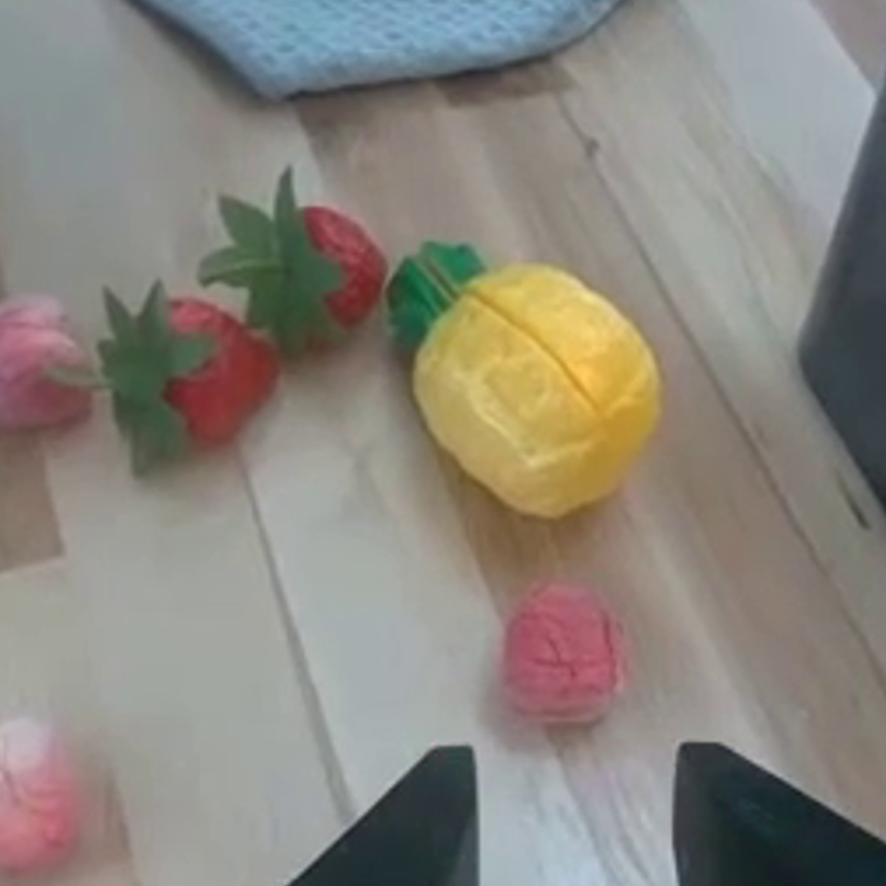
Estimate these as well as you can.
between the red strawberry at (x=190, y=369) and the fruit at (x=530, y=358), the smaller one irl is the red strawberry.
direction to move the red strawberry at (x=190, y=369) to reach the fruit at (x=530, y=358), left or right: right
